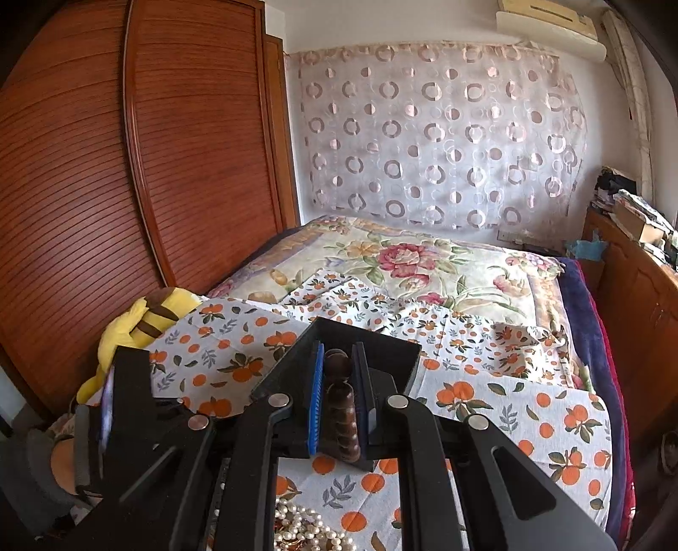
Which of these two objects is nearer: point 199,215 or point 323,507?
point 323,507

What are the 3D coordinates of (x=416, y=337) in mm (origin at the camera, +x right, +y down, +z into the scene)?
(219, 144, 698)

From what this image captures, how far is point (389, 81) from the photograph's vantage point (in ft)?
4.80

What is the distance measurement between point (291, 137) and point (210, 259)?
1.59 meters

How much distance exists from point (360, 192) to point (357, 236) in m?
0.93

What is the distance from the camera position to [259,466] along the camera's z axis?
4.9cm

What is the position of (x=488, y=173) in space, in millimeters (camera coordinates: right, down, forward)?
(1086, -808, 1526)

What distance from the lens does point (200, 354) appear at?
341 millimetres

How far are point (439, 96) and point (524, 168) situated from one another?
0.79m

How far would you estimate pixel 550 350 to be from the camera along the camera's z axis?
52.5 cm

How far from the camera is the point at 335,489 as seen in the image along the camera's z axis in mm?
183

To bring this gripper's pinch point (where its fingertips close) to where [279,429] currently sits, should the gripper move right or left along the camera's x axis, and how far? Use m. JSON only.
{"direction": "left", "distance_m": 0.019}

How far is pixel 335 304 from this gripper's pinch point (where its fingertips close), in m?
0.62

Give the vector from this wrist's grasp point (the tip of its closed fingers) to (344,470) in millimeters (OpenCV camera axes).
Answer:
(5, 135, 71)

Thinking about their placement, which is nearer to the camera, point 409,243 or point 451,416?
point 451,416

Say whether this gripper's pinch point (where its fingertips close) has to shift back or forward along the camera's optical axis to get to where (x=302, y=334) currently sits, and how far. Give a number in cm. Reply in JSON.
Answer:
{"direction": "forward", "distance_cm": 15.5}

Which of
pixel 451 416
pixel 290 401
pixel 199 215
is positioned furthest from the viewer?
pixel 199 215

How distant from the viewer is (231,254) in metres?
1.10

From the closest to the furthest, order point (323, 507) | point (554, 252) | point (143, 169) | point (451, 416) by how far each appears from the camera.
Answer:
point (323, 507) → point (451, 416) → point (143, 169) → point (554, 252)

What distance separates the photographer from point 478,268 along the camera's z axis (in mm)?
979

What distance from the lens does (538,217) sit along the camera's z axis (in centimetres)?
146.6

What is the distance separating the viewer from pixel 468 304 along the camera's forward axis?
2.624 ft

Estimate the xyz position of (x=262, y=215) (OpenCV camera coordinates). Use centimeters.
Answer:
(-37.8, -35.5, 125.1)

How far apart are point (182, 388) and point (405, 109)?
202.8cm

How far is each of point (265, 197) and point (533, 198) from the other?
180.9cm

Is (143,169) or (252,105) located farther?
(252,105)

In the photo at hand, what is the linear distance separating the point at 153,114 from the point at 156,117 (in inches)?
0.65
